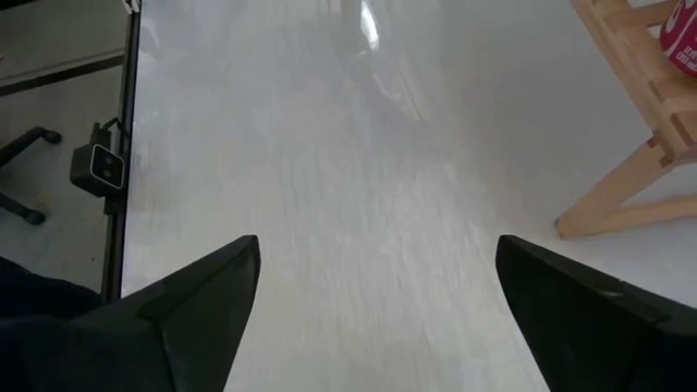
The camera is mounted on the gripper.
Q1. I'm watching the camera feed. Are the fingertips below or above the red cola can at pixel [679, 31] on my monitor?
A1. The fingertips appear below the red cola can at pixel [679, 31] in the shot.

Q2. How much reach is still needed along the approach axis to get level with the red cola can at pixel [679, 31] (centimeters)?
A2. About 11.1 cm, forward only.

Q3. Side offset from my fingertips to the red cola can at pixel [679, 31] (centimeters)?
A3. My estimate is 16.4 cm to the right.

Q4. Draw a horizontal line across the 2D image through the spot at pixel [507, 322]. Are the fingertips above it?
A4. Yes.

